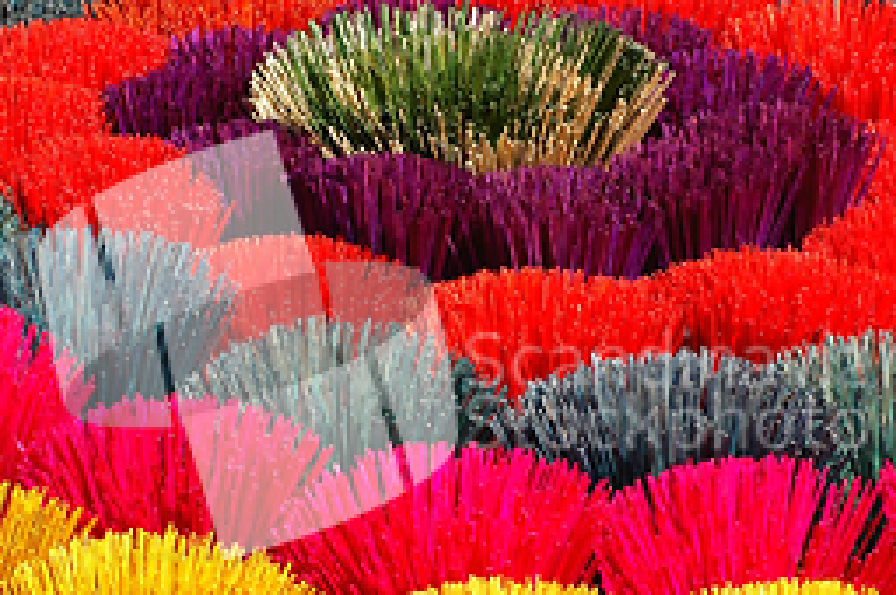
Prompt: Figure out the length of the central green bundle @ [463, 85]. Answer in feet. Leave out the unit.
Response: 1.3

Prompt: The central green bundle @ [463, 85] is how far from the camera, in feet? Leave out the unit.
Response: 9.6

